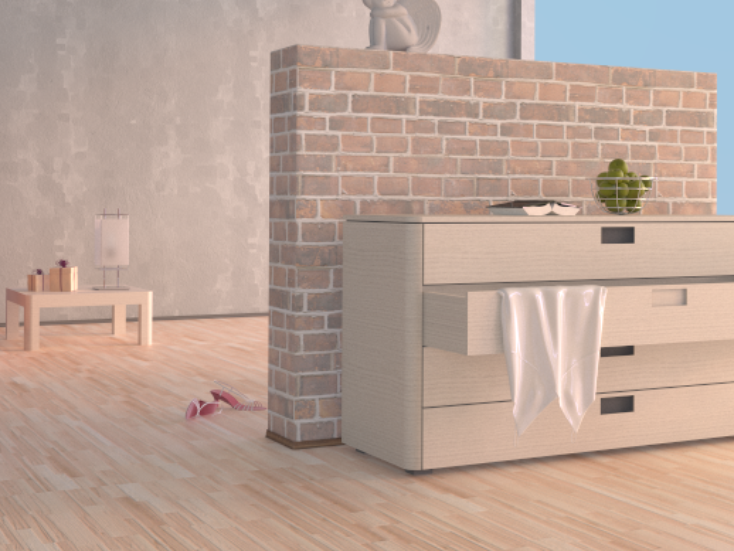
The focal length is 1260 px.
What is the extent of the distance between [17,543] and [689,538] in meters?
1.27

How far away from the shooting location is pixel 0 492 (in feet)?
9.45

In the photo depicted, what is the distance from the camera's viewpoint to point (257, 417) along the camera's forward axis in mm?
3828

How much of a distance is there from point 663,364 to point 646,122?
2.82 ft

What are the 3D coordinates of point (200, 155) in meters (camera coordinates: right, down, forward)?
(-0.91, -0.66, 6.96)

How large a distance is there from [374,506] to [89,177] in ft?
14.4

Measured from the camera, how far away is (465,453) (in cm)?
302

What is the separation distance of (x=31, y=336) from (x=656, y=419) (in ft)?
10.4

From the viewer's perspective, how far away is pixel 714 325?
3.06 meters

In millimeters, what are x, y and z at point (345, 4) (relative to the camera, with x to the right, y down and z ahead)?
(-129, -1577, 7264)

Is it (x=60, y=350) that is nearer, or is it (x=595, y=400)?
(x=595, y=400)

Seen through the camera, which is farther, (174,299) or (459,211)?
(174,299)

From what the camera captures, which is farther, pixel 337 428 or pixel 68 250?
pixel 68 250

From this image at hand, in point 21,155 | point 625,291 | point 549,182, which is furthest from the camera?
point 21,155

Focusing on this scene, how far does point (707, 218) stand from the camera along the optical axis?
10.8ft

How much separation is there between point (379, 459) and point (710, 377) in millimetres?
914

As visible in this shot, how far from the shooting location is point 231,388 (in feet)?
13.2

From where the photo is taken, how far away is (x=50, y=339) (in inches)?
236

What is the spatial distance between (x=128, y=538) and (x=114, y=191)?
177 inches

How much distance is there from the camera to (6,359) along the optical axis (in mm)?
5253

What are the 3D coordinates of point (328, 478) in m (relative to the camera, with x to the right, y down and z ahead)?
(-0.09, 0.47, 2.98)

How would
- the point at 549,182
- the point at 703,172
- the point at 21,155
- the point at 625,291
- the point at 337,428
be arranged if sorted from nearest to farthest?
the point at 625,291 → the point at 337,428 → the point at 549,182 → the point at 703,172 → the point at 21,155

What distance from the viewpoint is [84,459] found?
3226 mm
